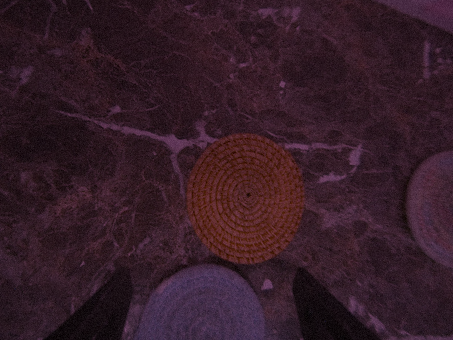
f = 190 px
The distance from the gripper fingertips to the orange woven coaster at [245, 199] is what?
8.4 centimeters
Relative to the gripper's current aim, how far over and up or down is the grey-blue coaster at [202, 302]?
left by 0.6 centimeters, then down by 7.6 centimeters
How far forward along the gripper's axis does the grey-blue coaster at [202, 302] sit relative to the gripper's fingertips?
3.4 centimeters
